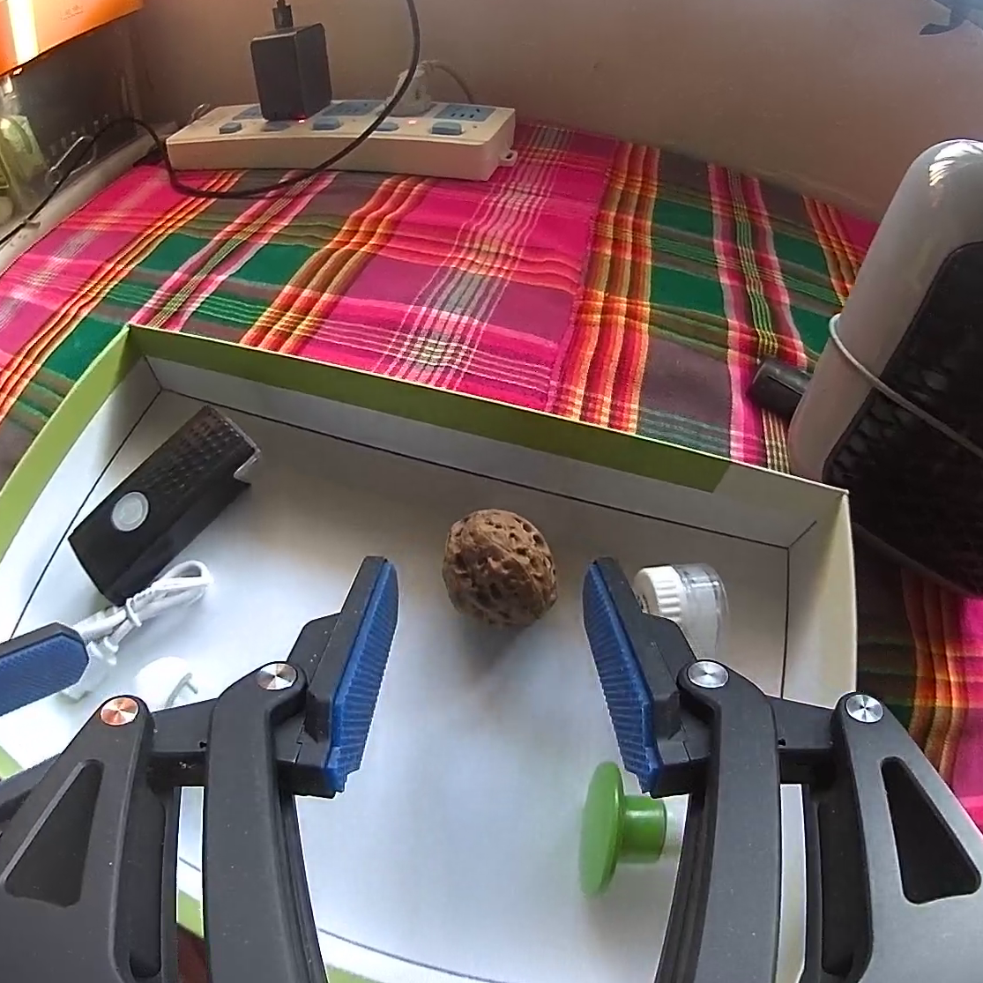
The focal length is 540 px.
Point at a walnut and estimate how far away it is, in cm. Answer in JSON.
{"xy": [501, 577], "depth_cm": 12.2}
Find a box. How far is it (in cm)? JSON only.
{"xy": [443, 868], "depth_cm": 10.0}
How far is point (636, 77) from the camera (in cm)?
31.4
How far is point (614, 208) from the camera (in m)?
0.28
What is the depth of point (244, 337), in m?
0.21
